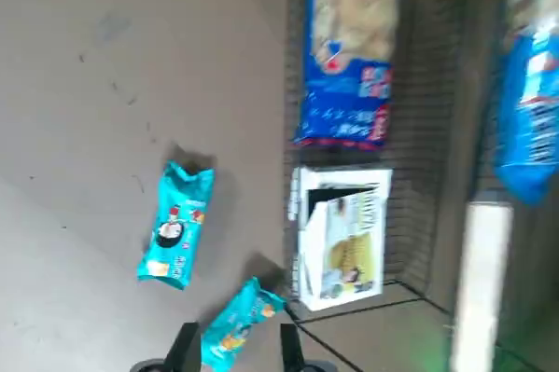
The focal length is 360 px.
What distance is the teal chip bag located at (184, 193) from the robot's fingertips?
The gap from the gripper tips to the teal chip bag located at (184, 193) is around 8.9 in.

